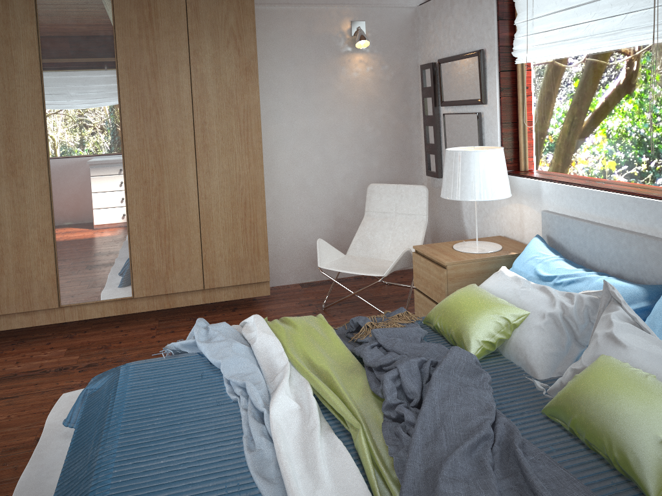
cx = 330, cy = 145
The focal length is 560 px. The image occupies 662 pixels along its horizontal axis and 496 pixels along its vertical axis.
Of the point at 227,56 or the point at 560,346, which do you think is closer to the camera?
the point at 560,346

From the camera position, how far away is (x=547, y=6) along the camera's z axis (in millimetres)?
3226

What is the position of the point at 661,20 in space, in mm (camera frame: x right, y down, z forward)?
(1446, -546, 2466)

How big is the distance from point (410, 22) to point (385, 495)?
3.75 metres

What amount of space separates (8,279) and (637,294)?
3.40 metres

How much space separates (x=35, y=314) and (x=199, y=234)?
1.09 meters

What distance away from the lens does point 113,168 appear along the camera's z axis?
355 centimetres

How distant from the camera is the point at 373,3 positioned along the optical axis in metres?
4.57

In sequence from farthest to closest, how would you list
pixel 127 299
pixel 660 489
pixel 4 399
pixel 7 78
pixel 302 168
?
pixel 302 168 → pixel 127 299 → pixel 7 78 → pixel 4 399 → pixel 660 489

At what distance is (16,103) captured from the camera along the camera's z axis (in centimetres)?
338

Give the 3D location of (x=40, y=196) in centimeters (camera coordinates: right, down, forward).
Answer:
(-177, 31, 344)

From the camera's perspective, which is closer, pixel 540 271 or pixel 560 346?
pixel 560 346

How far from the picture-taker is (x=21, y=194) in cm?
341

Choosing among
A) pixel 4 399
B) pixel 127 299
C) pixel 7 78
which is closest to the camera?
pixel 4 399

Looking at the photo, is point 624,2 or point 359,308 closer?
point 624,2

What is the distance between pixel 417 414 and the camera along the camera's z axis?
172 cm

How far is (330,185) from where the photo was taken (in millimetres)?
4544

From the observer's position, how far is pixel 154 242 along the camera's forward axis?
3.63 metres

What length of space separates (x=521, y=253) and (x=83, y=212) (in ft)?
8.56

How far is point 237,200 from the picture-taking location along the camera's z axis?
148 inches

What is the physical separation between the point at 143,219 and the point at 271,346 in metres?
1.60

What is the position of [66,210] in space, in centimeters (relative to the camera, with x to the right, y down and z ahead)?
(-164, 40, 349)

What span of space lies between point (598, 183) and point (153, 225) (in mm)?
2633
